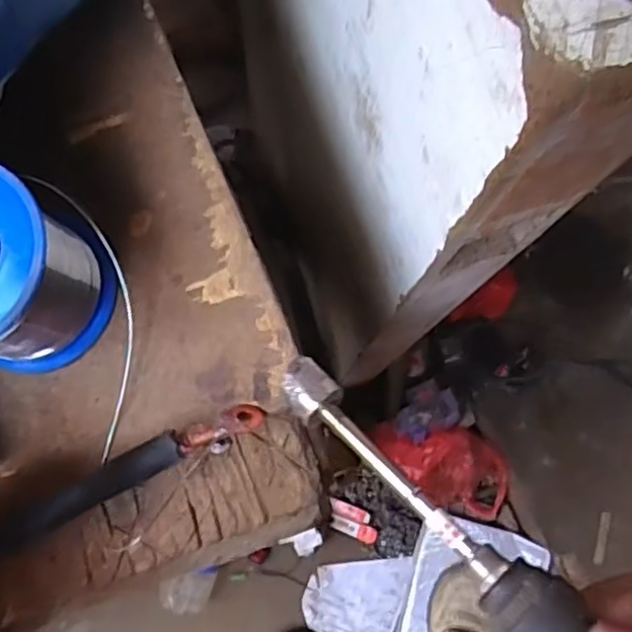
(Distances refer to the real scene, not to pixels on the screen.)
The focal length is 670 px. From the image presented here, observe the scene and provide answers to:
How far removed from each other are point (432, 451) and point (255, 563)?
0.334 meters

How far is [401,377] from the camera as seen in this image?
0.958 m

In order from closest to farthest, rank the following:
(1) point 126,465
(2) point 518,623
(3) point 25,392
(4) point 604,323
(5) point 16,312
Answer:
(2) point 518,623
(5) point 16,312
(1) point 126,465
(3) point 25,392
(4) point 604,323

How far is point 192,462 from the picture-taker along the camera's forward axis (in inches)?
10.43

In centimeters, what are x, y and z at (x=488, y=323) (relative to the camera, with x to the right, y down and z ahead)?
(26.0, 1.1, 100.2)

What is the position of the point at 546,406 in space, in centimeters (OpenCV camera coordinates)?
(34.5, 13.6, 99.9)

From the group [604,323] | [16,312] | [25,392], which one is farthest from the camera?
[604,323]

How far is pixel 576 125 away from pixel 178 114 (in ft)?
0.523

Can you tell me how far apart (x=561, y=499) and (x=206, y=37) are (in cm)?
83.4

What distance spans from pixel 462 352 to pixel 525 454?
0.180 metres

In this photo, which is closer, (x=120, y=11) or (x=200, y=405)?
(x=200, y=405)

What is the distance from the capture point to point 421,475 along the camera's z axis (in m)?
0.986

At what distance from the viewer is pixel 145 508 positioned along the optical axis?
0.861 ft

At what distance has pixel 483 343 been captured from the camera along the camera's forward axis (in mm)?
1005

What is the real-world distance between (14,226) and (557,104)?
160 millimetres

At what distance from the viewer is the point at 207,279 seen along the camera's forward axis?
0.260 m

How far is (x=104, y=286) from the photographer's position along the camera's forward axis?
260mm

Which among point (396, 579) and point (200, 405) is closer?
point (200, 405)

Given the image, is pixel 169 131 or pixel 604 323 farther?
pixel 604 323

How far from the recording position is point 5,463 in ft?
0.843

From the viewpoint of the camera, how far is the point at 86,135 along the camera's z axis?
27.7 cm

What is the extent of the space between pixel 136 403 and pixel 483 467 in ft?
2.715

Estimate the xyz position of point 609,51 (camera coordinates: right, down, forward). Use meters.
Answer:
(0.072, -0.065, 0.163)
